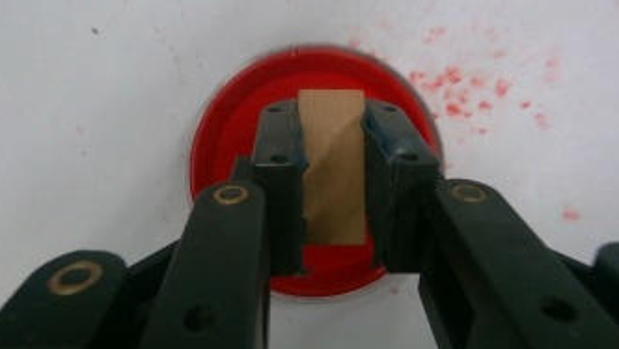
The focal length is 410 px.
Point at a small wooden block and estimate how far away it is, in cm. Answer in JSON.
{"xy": [330, 109], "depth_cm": 10.3}
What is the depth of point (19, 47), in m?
0.15
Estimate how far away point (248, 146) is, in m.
0.13
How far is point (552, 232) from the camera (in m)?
0.13
